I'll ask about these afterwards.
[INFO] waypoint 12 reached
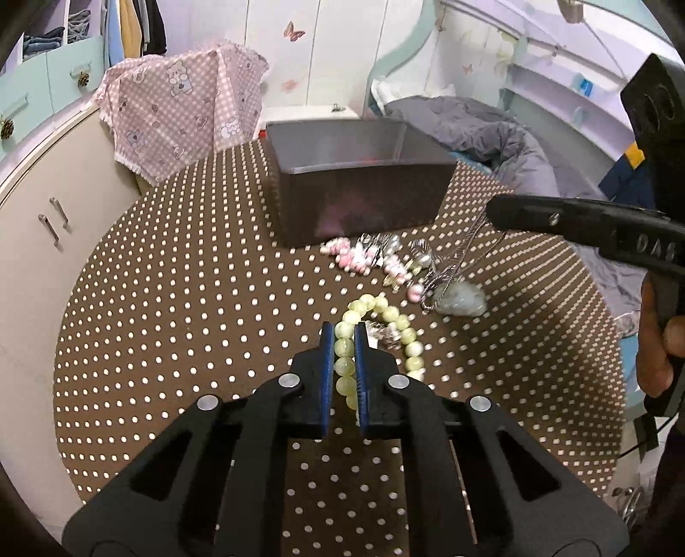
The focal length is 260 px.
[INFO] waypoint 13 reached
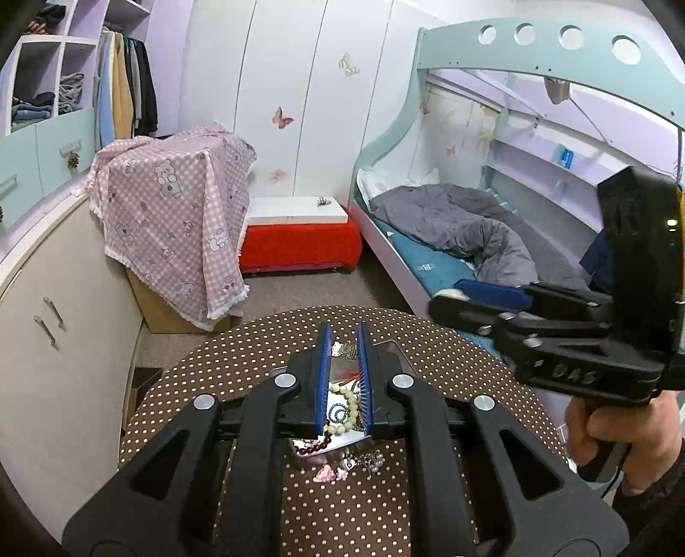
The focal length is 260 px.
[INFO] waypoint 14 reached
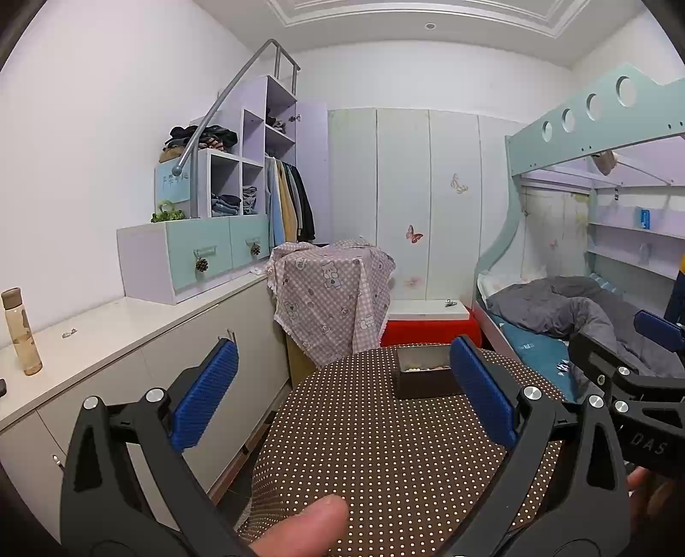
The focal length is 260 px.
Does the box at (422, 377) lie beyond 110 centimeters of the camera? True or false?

false

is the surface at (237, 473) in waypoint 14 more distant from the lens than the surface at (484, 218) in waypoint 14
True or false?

false

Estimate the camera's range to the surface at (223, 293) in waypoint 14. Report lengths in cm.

approx. 94.8 centimeters

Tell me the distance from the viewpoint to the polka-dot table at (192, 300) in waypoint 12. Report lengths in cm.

approx. 15.9 centimeters

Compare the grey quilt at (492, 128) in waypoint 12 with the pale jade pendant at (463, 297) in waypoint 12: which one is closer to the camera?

the pale jade pendant

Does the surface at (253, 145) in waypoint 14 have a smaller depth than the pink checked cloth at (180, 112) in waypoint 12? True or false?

false

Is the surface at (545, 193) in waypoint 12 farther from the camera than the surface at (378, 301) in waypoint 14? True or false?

false

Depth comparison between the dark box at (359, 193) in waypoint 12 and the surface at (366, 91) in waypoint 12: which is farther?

the surface at (366, 91) in waypoint 12

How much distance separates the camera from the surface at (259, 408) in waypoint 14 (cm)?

approx. 113.4 centimeters

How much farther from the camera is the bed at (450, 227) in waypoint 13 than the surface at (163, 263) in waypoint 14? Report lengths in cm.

42.8 centimeters

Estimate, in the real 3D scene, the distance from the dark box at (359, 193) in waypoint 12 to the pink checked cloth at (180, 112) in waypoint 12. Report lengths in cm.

approx. 89.2 centimeters

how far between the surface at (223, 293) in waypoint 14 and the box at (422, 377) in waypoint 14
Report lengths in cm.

approx. 80.2 centimeters

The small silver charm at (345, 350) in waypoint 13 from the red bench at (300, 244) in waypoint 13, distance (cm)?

approx. 134.9 centimeters

